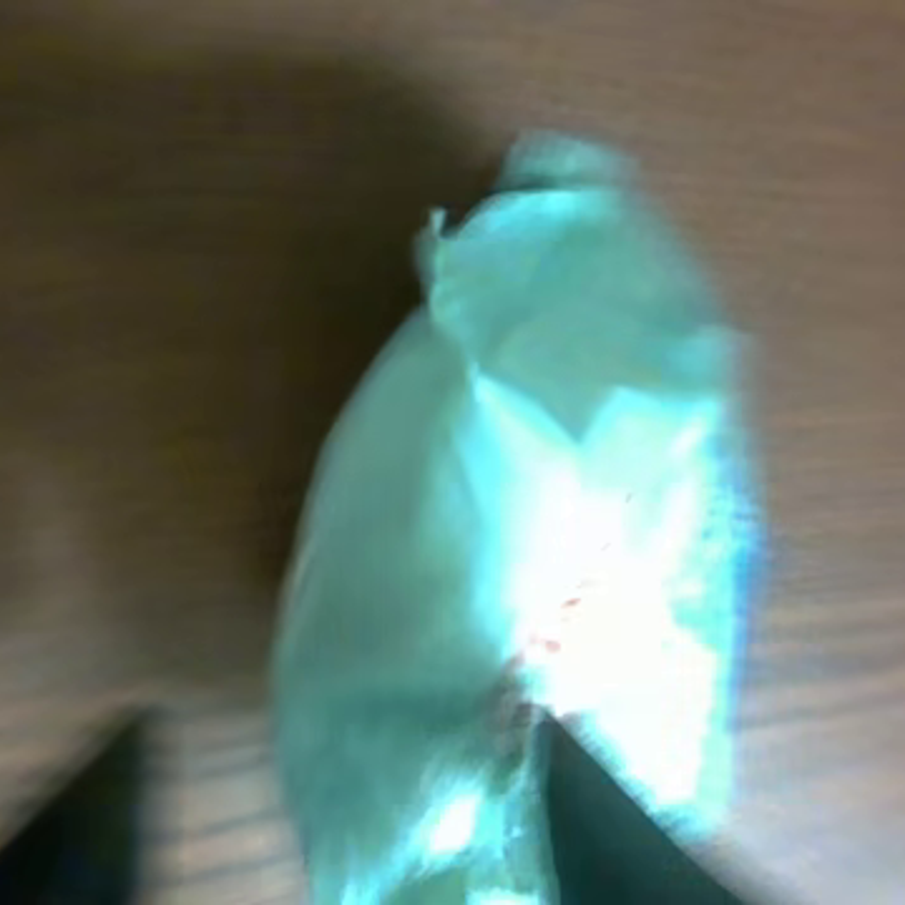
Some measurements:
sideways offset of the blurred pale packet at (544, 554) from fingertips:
2.2cm to the right.
